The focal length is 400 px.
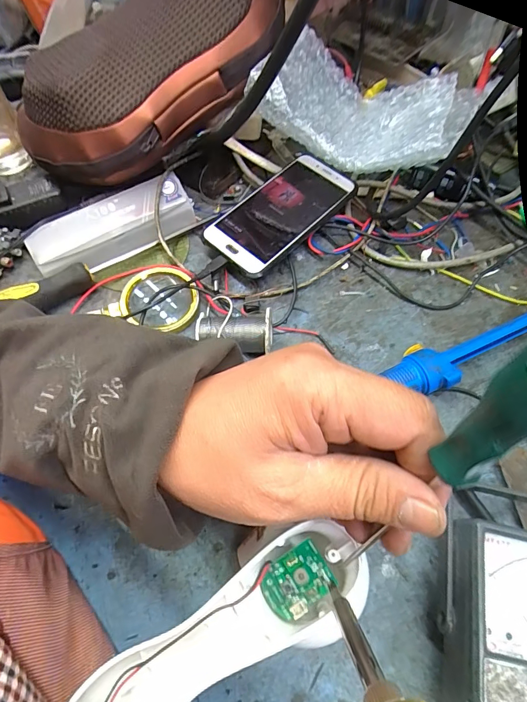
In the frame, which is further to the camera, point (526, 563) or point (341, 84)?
point (341, 84)

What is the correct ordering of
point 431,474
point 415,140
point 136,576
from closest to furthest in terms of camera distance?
point 431,474
point 136,576
point 415,140

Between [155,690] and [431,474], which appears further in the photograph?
[155,690]

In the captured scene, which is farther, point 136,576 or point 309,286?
point 309,286

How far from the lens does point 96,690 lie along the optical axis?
7.75 inches

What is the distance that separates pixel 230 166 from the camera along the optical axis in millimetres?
434

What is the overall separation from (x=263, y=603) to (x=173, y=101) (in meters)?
0.38

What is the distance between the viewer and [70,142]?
0.35m

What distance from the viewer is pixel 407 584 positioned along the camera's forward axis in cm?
27.0

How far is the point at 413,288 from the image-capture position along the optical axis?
15.03 inches

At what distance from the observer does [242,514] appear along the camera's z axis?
0.507ft

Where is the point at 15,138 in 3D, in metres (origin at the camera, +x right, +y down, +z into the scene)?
(-0.269, -0.231, 0.437)

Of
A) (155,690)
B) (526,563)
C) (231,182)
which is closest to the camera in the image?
(155,690)

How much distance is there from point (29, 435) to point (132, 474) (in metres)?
0.06

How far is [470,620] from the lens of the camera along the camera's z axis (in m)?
0.21

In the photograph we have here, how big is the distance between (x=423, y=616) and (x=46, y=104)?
0.48m

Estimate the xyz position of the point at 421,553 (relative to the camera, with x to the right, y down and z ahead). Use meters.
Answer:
(0.108, 0.139, 0.276)

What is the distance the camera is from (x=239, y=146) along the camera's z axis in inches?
16.54

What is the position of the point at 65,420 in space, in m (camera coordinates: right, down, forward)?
(-0.085, 0.030, 0.173)

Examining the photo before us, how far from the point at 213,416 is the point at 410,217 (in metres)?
0.35

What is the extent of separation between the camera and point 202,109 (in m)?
0.37

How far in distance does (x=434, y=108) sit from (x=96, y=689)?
44.4 cm

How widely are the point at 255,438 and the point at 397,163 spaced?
0.28 meters
